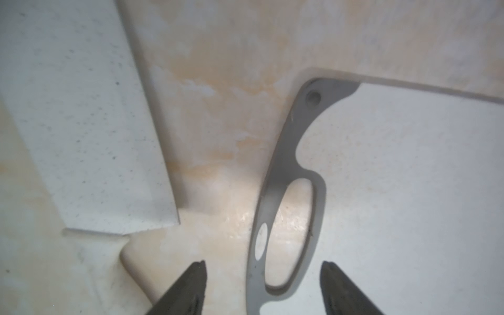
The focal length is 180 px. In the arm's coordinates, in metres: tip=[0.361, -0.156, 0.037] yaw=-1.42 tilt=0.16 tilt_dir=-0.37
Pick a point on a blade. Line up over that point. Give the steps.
Blade: at (82, 122)
Spot straight below the gripper: (253, 231)
Offset right in the picture ≈ -0.088 m
Offset up in the picture ≈ 0.069 m
Picture right, in the arm's axes = (cos(yaw), sin(yaw)) = (cos(-1.42), sin(-1.42)) = (0.150, -0.989)
Picture up, in the arm's axes = (-sin(yaw), cos(yaw)) = (0.989, 0.150)
Move = offset right × picture right + offset up × picture up = -0.088 × (0.150, -0.989) + 0.069 × (0.989, 0.150) = (0.055, 0.097) m
New position = tip + move = (0.361, -0.156) + (0.055, 0.097) = (0.416, -0.059) m
Distance to move = √(0.055² + 0.097²) = 0.112 m
Lined up to begin with (within 0.02 m)? 0.112 ≥ 0.02, so no
